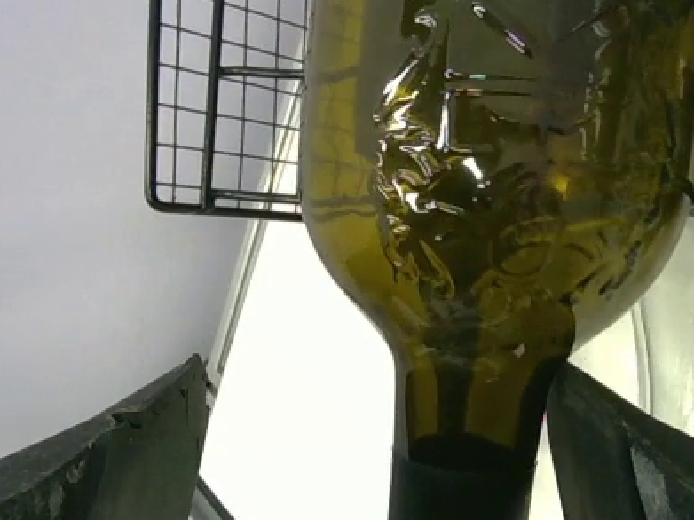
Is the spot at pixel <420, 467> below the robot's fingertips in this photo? Yes.
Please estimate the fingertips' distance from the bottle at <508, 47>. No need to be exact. Something like 0.07 m.
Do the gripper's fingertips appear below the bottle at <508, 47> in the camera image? Yes.
